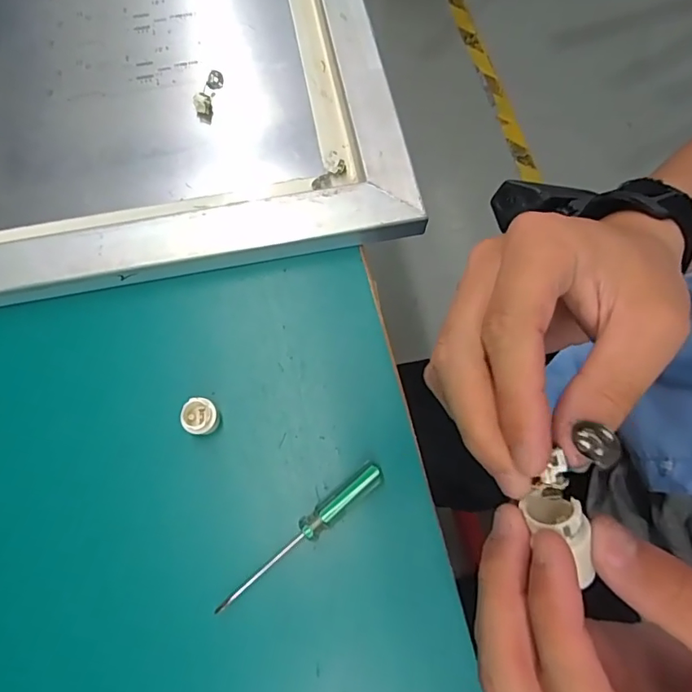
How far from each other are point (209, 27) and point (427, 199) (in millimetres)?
852

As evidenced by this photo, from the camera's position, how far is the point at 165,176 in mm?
380

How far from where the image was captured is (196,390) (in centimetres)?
34.3

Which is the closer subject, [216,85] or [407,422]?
[407,422]

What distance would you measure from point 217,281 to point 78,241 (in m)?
0.098

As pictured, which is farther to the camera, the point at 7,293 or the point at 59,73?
the point at 59,73

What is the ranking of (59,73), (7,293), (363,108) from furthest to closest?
1. (59,73)
2. (363,108)
3. (7,293)

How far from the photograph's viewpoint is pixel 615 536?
0.179 metres

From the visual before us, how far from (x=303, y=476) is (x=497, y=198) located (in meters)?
0.203

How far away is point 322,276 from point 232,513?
0.544 ft

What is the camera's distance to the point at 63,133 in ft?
1.268

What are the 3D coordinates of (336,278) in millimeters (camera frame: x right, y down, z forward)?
(-8, -51, 363)

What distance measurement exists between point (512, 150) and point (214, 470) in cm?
118.6

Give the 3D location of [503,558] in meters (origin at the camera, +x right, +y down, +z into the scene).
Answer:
(0.050, 0.067, 0.179)

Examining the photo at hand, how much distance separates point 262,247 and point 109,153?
16.2 cm

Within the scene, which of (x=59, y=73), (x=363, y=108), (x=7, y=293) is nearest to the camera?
(x=7, y=293)

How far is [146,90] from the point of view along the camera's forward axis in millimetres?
399

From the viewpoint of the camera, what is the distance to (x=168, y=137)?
0.389 metres

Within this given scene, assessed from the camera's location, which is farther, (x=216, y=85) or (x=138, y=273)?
(x=216, y=85)

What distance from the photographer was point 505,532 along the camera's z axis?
181 millimetres

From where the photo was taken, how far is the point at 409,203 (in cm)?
34.9

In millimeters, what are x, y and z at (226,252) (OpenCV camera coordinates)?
(-83, -66, 340)

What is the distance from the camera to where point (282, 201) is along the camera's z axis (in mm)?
347
